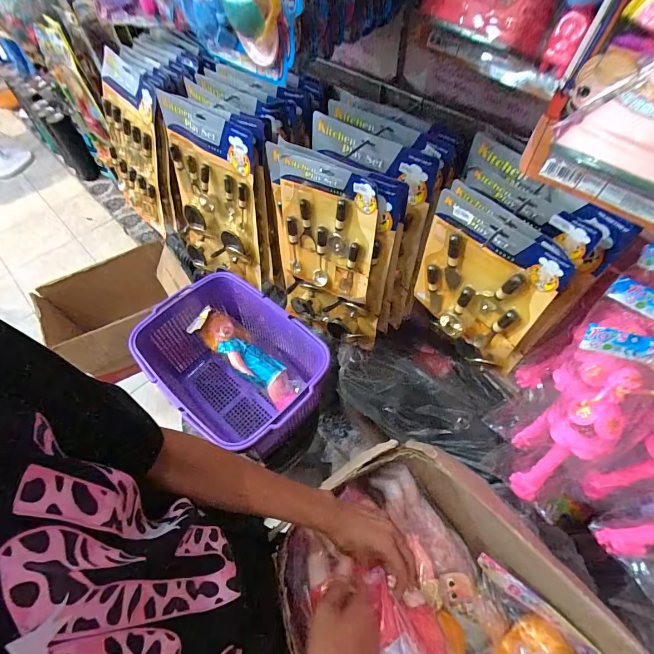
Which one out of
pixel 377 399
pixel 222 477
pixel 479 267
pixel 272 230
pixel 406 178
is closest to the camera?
pixel 222 477

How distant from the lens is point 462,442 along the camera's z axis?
1018mm

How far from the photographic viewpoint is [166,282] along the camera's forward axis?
1.393m

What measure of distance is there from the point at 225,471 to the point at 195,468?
1.49 inches

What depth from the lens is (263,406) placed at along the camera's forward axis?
92.4 cm

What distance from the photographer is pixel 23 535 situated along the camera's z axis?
0.206m

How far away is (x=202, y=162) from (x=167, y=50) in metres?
0.367

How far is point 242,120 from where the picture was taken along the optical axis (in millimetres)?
725

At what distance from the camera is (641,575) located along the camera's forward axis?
1.894 ft

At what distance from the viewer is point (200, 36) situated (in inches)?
21.00

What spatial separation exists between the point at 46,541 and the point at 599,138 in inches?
17.00

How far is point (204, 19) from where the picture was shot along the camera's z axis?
47.8cm

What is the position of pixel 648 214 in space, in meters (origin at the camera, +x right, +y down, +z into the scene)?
(0.245, -0.086, 0.277)

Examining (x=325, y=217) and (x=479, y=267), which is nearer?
(x=479, y=267)

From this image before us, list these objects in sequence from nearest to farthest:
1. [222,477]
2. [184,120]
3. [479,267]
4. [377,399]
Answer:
[222,477], [479,267], [184,120], [377,399]

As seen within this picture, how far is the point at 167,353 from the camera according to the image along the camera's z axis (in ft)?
2.964

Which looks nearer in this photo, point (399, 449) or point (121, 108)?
point (399, 449)

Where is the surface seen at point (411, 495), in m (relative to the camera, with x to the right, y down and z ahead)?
(0.160, 0.321, 0.691)

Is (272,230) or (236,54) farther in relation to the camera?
(272,230)

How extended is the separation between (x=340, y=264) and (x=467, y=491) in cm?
47.2

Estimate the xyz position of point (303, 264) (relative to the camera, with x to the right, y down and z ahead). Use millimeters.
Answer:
(-52, -139, 815)

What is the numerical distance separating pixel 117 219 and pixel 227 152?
1.998 meters

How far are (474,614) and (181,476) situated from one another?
547 millimetres
